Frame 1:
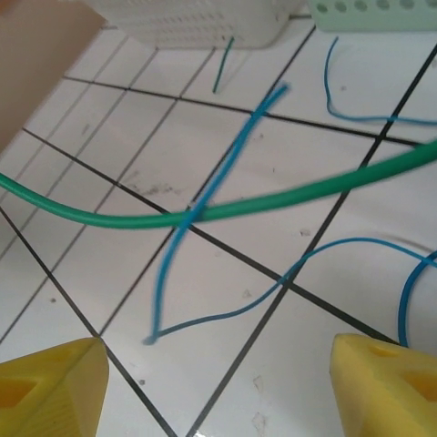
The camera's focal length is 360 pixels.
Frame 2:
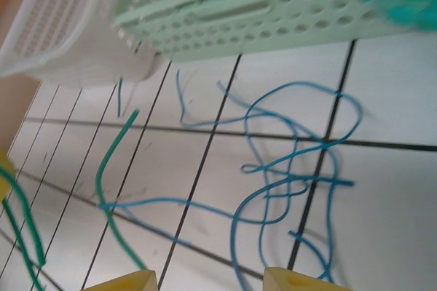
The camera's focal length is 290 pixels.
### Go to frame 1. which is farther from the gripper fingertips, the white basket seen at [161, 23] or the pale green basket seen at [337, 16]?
white basket

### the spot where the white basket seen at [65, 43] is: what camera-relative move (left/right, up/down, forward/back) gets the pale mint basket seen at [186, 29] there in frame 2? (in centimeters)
left 10.8, down 0.9, forward 0.5

